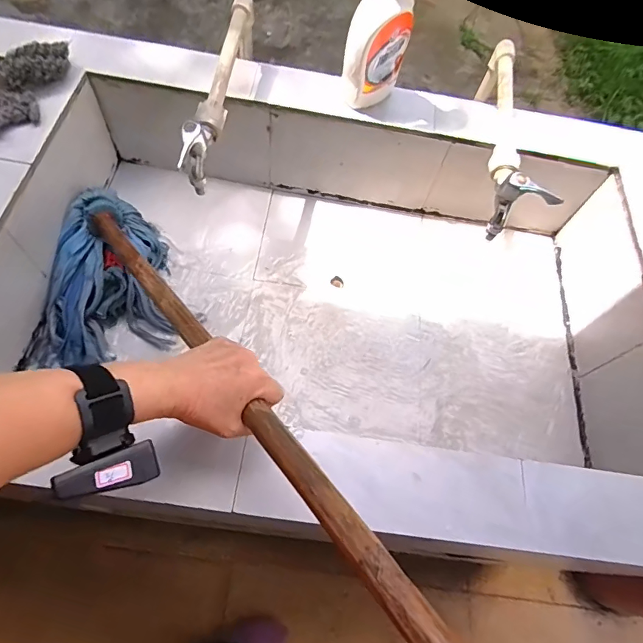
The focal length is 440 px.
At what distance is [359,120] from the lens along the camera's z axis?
0.707 m

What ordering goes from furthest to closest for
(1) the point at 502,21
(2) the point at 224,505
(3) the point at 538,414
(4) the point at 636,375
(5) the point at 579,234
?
1. (1) the point at 502,21
2. (5) the point at 579,234
3. (3) the point at 538,414
4. (4) the point at 636,375
5. (2) the point at 224,505

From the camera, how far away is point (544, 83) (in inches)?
83.90

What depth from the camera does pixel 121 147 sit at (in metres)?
0.820

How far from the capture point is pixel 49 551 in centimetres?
101.9

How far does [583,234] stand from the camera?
30.67 inches

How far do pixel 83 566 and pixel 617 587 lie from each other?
1.245 meters

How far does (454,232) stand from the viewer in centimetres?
86.3

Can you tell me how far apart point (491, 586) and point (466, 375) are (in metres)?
0.722

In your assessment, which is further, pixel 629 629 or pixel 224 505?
pixel 629 629

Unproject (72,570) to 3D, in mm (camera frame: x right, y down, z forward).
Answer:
(-574, 575, 1027)

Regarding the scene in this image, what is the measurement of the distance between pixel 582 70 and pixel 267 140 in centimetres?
204.1

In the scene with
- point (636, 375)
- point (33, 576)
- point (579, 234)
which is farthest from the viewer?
point (33, 576)

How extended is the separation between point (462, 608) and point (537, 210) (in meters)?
0.953

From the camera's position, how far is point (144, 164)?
0.850 m

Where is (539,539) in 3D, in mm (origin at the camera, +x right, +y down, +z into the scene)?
(221, 222, 452)

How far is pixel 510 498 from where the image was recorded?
465 millimetres

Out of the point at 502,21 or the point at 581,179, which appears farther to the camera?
the point at 502,21

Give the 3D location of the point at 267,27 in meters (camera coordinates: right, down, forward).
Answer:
(-0.270, -1.458, 2.203)

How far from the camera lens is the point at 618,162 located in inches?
27.97

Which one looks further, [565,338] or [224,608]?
[224,608]

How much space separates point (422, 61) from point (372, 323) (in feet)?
6.377

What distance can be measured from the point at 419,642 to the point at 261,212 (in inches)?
28.70
